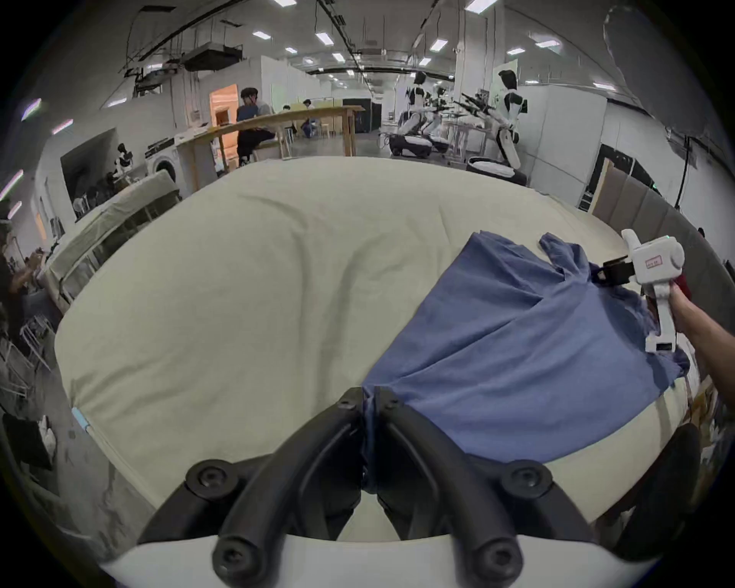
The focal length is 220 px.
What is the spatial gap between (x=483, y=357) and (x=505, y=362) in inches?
0.87

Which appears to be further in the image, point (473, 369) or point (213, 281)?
point (213, 281)

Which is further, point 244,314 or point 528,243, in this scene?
point 528,243

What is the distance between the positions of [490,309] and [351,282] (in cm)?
15.6

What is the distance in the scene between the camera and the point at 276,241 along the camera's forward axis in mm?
318

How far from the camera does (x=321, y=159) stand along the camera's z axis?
0.823m

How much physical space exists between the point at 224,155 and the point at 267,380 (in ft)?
9.461

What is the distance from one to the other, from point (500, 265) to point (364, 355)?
0.219 meters

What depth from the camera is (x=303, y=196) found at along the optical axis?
18.35 inches

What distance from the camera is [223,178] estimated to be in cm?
74.4

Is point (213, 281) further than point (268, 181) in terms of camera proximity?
No

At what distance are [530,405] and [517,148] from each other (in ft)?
13.110

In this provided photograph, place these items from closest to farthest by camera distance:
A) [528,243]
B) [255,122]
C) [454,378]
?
[454,378] < [528,243] < [255,122]

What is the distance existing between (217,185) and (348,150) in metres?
1.172

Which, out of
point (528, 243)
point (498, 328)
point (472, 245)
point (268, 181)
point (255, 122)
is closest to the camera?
point (498, 328)

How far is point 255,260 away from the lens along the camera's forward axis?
0.280m

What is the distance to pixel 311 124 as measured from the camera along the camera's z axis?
4.881 metres

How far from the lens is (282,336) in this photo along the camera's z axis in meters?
0.194

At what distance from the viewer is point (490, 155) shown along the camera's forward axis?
3167mm

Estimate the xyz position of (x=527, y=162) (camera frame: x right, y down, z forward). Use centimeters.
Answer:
(239.3, -197.9, 228.6)

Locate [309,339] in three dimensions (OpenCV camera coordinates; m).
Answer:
(-0.054, 0.042, 0.194)

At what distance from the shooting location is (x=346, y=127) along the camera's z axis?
4.396 ft

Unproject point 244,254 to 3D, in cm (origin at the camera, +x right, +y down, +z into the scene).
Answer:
(-18.7, -6.1, 29.3)
